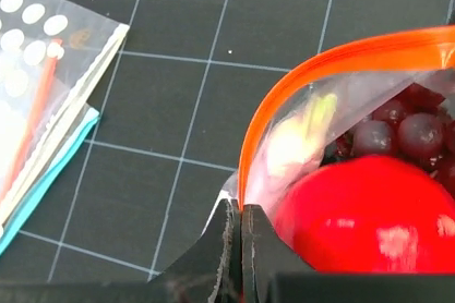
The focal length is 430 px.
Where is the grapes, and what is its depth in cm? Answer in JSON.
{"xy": [424, 138], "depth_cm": 15.1}
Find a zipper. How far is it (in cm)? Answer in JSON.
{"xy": [337, 61], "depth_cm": 12.8}
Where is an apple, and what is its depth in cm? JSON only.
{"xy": [375, 213], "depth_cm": 13.3}
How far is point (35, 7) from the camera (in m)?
0.52
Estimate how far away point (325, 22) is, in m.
0.41
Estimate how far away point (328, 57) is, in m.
0.13
